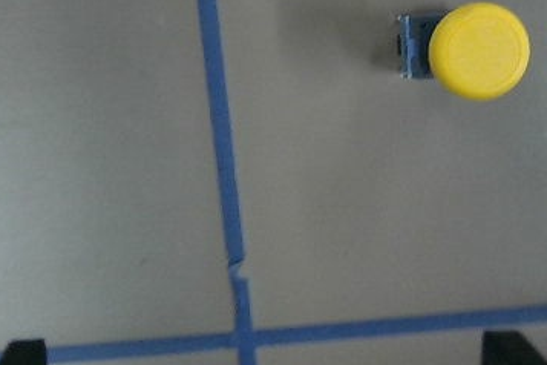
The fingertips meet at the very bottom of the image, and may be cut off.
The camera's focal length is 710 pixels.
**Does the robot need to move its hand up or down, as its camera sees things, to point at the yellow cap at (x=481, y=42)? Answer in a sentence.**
To face the yellow cap at (x=481, y=42) head-on, the arm should shift in its camera frame up.

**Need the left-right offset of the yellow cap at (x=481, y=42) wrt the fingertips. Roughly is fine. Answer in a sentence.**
Relative to the jaws, the side-to-side position of the yellow cap at (x=481, y=42) is 96 millimeters to the right.

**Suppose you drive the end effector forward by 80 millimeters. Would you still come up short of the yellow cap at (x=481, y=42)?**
yes

